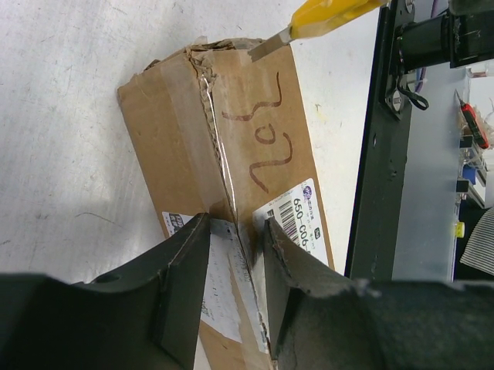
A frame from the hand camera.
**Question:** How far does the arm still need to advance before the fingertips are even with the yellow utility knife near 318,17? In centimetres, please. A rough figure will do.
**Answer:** In the gripper's forward direction, the gap from the tips to the yellow utility knife near 318,17 measures 2 centimetres.

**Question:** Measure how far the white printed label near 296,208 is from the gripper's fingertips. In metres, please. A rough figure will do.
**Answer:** The white printed label near 296,208 is located 0.03 metres from the end effector's fingertips.

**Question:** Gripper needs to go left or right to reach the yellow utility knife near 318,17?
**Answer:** To bring the tool in line with the yellow utility knife near 318,17, nudge it right.

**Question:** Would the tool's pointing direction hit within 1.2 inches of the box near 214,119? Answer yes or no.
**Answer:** No.

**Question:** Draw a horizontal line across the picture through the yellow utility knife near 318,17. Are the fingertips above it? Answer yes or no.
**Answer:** No.

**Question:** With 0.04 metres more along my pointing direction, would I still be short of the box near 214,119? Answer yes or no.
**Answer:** No.

